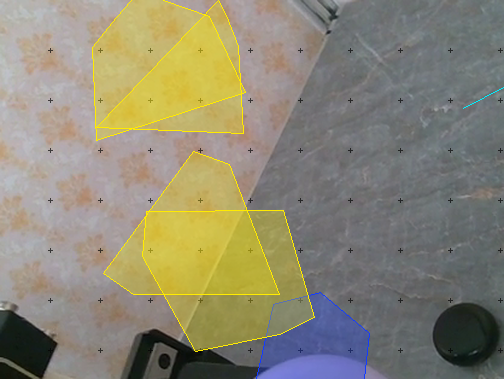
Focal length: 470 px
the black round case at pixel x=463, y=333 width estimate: 47mm.
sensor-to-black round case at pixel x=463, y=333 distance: 354mm.
